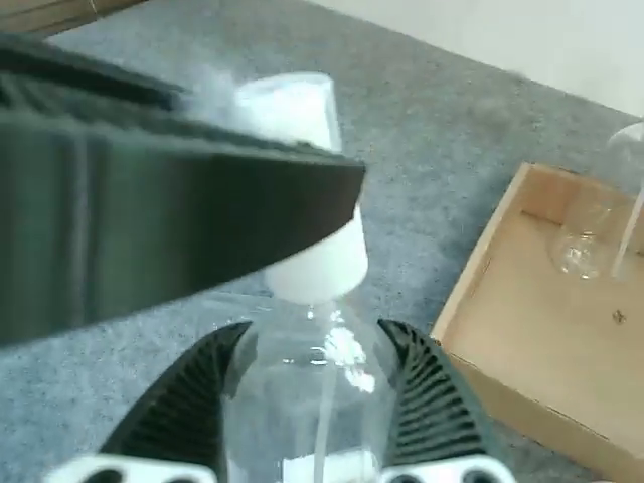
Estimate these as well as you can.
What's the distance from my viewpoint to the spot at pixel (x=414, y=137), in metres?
Around 0.379 metres.

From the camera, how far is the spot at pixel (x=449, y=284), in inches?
Around 11.0 inches.

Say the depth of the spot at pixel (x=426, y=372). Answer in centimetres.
Around 9.9 centimetres.

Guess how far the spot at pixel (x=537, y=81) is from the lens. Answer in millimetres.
Around 428 millimetres.

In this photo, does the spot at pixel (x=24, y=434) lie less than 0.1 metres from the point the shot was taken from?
No.

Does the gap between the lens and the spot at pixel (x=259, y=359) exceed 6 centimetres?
Yes.

